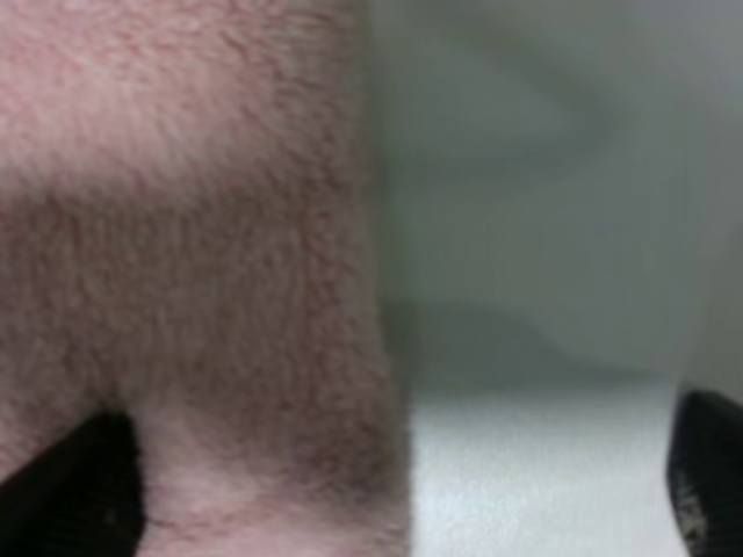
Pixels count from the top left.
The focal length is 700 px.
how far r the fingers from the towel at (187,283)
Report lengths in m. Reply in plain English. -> The distance separating the towel at (187,283) from the fingertips is 0.047 m.
